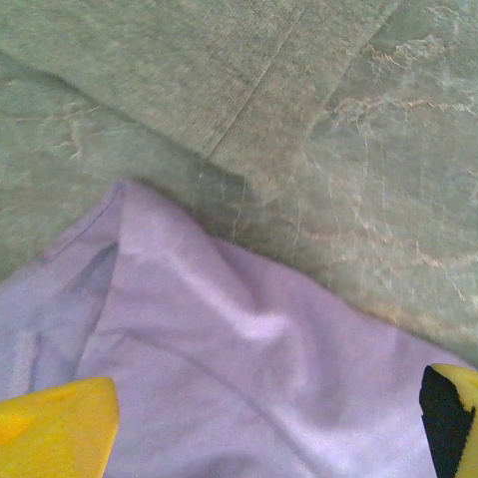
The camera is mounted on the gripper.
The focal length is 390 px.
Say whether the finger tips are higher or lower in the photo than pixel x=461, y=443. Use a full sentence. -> The finger tips are higher in the photo.
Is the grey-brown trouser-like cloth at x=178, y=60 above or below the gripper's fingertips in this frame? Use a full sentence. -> In the frame, the grey-brown trouser-like cloth at x=178, y=60 is above the gripper's fingertips.
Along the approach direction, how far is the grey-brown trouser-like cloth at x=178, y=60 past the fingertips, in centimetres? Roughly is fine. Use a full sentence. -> The approach depth from the fingertips to the grey-brown trouser-like cloth at x=178, y=60 is about 5 centimetres.
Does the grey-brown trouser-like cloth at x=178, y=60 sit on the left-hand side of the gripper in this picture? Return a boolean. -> true
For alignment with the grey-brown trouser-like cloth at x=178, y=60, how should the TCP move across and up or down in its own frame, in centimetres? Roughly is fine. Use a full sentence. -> The alignment correction needed for the grey-brown trouser-like cloth at x=178, y=60 in gripper coordinates is 3 centimetres to the left and 7 centimetres up.
